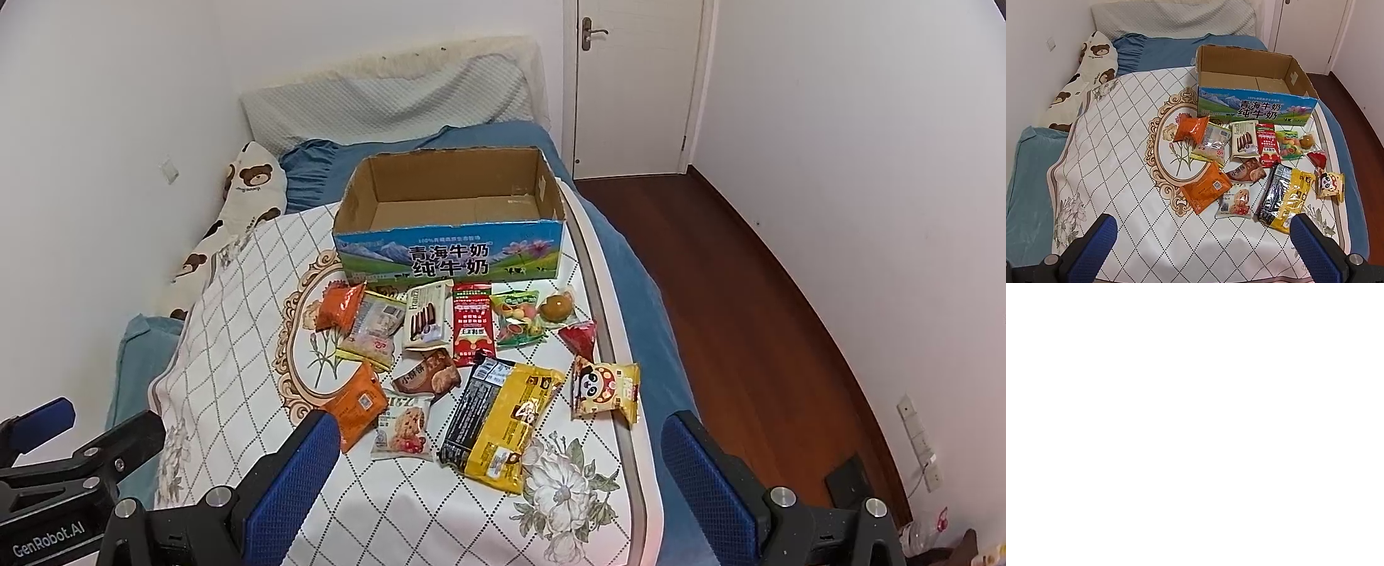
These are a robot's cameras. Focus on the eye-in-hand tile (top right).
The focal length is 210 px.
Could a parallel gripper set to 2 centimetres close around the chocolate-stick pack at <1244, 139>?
nope
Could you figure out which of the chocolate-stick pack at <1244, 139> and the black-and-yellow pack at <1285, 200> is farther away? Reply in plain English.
Depth comparison of the chocolate-stick pack at <1244, 139> and the black-and-yellow pack at <1285, 200>: the farther is the chocolate-stick pack.
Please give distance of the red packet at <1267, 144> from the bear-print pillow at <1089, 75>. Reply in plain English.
The red packet at <1267, 144> and the bear-print pillow at <1089, 75> are 133 centimetres apart.
